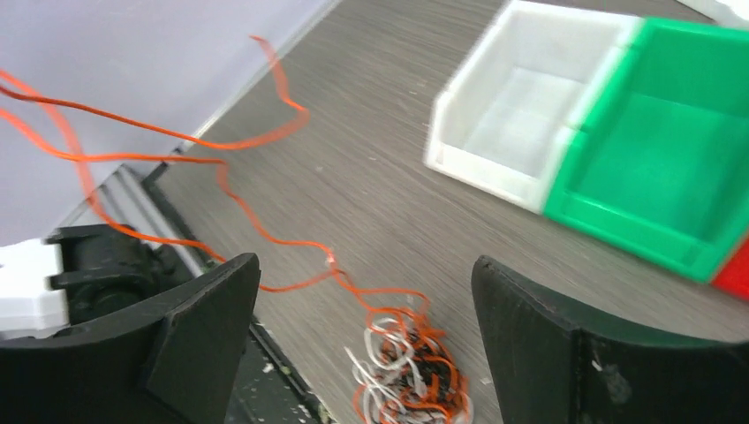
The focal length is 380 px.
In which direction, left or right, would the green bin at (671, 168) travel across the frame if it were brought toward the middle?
Left.
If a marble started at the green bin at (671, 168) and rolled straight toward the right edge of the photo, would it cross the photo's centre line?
No.
